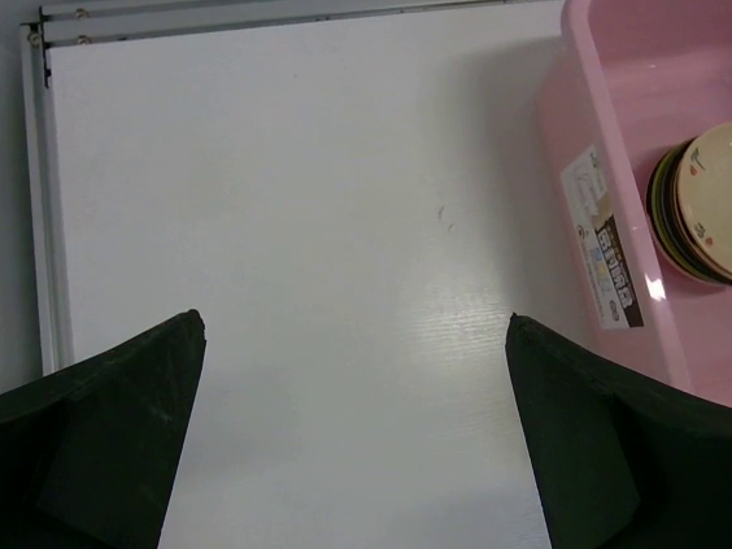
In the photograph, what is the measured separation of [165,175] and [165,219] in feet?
0.141

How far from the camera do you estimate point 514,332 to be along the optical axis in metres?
0.140

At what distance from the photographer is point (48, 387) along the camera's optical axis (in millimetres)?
92

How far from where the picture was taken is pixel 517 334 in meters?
0.138

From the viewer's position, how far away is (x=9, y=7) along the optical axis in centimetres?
51.2

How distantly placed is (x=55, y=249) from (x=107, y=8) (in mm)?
257

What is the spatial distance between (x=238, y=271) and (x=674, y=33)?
48.2 cm

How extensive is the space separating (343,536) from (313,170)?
1.092 ft

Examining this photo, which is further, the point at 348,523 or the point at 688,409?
the point at 348,523

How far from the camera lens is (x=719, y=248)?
17.41 inches

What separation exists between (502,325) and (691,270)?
0.601 ft

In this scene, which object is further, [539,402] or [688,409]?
[539,402]

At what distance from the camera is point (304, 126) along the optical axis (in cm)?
49.7

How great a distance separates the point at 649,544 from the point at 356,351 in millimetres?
397

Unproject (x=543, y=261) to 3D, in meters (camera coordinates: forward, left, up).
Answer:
(0.491, -0.173, 0.013)

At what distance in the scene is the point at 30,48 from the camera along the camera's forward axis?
0.518 metres

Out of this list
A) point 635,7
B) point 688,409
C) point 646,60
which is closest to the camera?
point 688,409

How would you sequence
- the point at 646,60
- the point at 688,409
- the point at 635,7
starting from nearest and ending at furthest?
the point at 688,409, the point at 635,7, the point at 646,60

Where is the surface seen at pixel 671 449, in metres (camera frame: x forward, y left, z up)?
(0.066, -0.040, -0.023)

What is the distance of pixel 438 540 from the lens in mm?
450

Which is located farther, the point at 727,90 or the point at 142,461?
the point at 727,90

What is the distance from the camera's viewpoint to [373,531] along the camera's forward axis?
0.447 metres

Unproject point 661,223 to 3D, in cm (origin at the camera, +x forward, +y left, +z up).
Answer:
(46.4, -27.6, 4.7)
